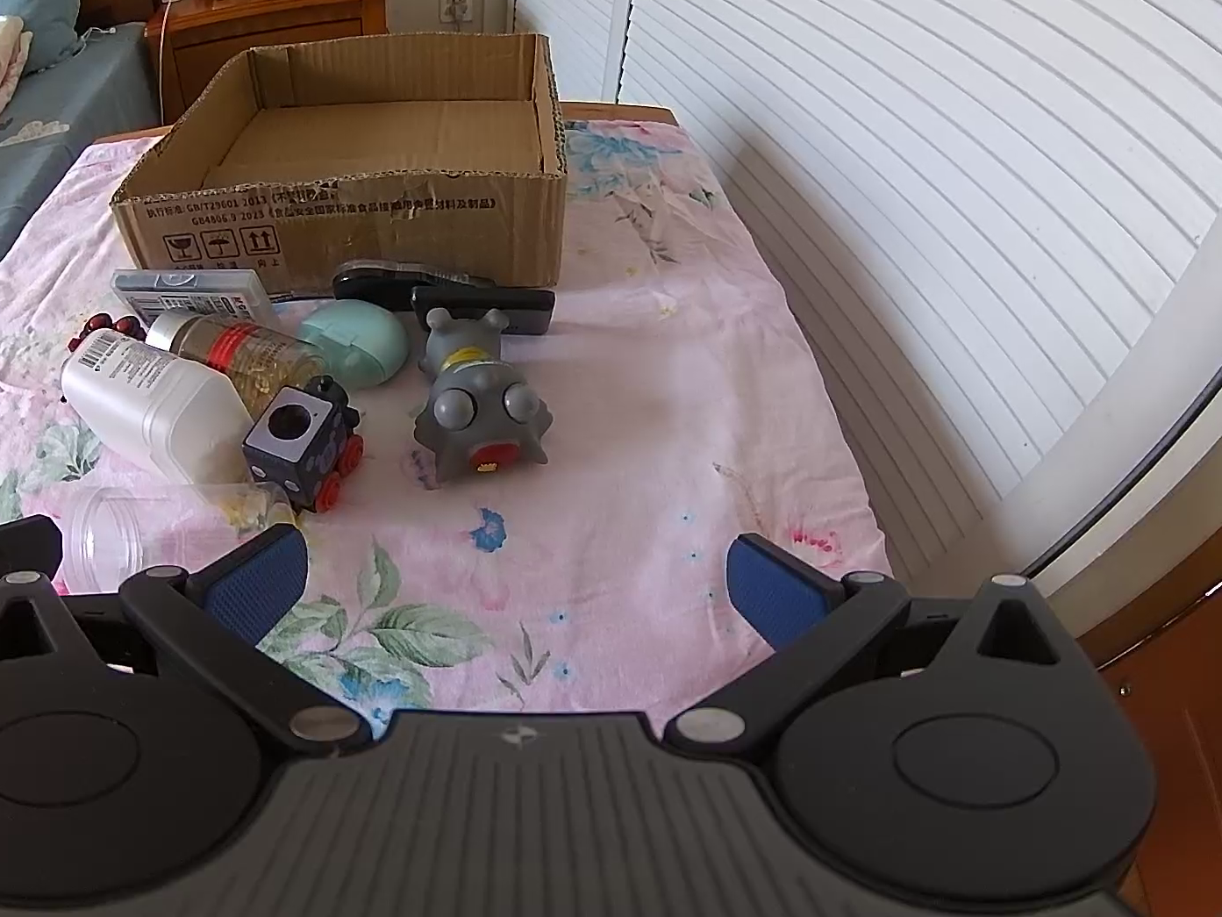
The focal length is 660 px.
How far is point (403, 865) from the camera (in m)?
0.04
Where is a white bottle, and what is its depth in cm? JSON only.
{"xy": [168, 412], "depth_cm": 22.7}
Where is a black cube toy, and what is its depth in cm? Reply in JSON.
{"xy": [304, 445], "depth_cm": 23.6}
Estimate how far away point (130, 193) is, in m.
0.32
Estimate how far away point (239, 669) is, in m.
0.06
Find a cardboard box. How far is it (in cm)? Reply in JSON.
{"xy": [397, 147], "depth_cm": 45.3}
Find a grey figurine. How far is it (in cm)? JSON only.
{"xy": [480, 420], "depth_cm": 26.9}
